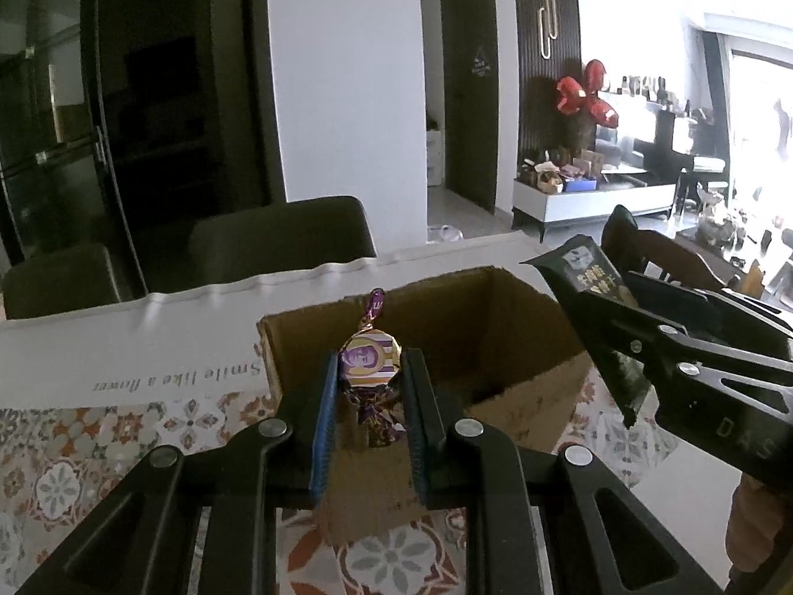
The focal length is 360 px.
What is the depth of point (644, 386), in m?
0.116
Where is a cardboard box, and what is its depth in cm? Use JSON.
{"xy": [496, 341], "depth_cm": 36.0}
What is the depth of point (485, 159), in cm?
288.9
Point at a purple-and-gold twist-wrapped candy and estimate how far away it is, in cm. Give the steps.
Location: (372, 352)
Edges: (340, 368), (399, 366)
Size in the image = √((399 - 340)² + (368 - 366)²) = 59 px
Physical size ≈ 1.9 cm
Depth = focal length × physical size / size in the image = 360 × 1.9 / 59 = 11.6 cm
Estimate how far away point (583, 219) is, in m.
2.351
